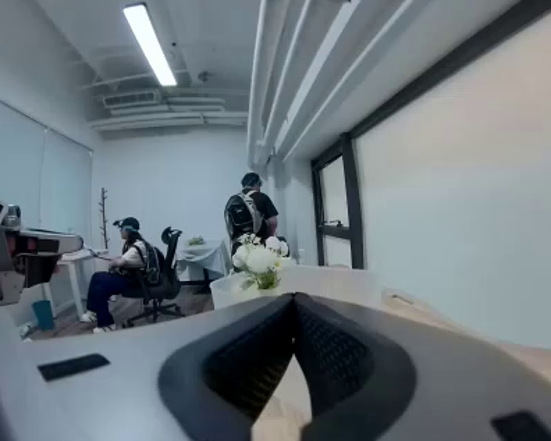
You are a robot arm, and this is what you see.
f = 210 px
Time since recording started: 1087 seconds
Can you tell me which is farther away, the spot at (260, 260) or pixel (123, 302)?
pixel (123, 302)
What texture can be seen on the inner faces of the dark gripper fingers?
They have a fine, grid-like pattern of small bumps or holes.
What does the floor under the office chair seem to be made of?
Wood or wood-look planks
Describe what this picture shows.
Beyond a gripper's dark fingers, a white-walled room has one person sitting in an office chair, another standing with a backpack, and white flowers nearby.
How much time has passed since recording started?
1087 seconds have passed since recording started.
